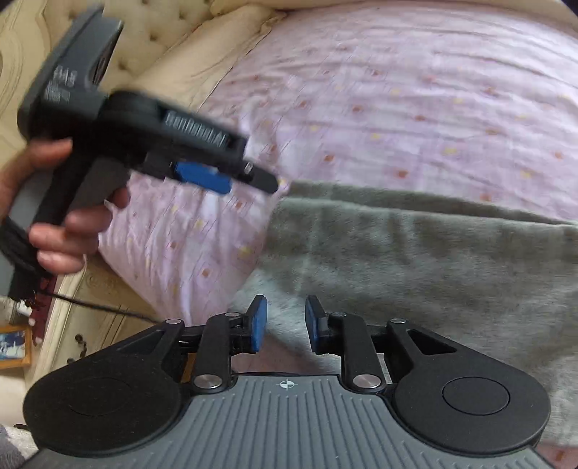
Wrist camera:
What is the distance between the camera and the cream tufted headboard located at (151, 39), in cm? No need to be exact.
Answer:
approximately 66cm
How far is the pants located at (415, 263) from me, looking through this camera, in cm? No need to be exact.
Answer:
approximately 19cm
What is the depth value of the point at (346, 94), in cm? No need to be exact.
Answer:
approximately 31cm
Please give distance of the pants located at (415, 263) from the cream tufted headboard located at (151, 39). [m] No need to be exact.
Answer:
approximately 1.05m
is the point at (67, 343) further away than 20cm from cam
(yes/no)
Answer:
yes
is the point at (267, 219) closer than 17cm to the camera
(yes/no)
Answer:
no
